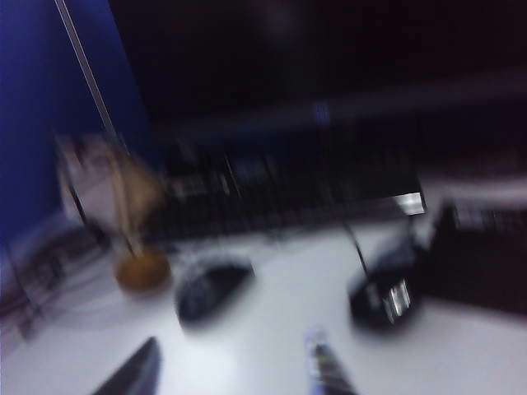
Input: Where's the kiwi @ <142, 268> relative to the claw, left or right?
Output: left
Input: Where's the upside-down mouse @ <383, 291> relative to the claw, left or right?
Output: right
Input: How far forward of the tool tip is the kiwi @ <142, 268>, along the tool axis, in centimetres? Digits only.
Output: 29.3
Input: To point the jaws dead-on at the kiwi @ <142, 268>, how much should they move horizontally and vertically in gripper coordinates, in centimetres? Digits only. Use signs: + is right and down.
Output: [-15.8, 24.6]
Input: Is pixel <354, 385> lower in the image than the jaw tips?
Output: yes
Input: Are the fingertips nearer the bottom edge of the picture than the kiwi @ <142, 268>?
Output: yes
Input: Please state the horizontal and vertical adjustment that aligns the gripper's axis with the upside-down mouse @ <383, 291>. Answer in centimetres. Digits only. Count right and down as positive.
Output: [11.1, 17.5]
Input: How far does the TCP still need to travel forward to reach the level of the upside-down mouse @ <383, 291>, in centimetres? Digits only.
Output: 19.0
